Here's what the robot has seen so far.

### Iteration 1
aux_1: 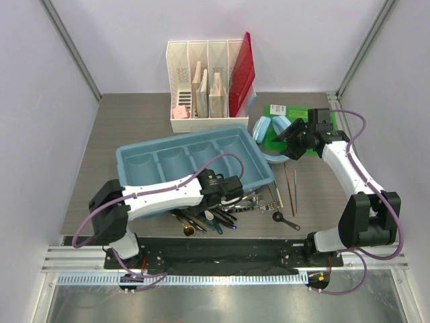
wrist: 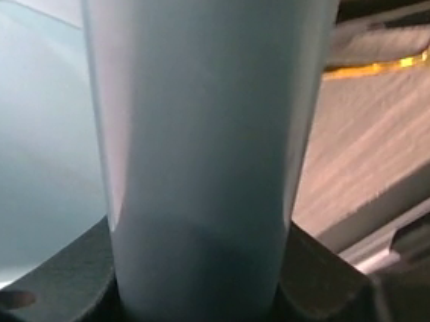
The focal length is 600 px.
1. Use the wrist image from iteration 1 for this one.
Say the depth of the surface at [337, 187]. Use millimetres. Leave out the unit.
321
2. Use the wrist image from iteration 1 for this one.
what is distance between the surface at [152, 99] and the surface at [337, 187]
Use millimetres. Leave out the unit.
271

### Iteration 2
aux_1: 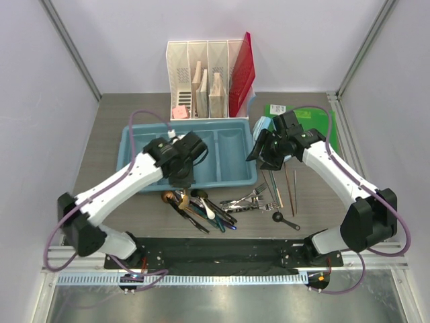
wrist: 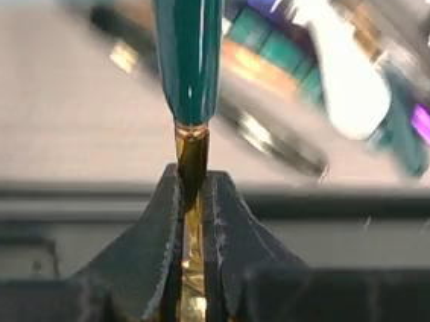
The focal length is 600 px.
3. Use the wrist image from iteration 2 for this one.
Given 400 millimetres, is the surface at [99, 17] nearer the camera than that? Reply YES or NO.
YES
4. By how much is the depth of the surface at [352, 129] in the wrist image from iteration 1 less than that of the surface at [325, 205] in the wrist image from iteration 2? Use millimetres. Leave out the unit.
87
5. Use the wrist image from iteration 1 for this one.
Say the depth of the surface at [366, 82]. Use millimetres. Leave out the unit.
247
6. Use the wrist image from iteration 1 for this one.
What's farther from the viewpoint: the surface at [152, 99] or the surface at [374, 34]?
surface at [374, 34]
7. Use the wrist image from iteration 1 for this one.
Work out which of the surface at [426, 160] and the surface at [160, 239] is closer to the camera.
surface at [160, 239]
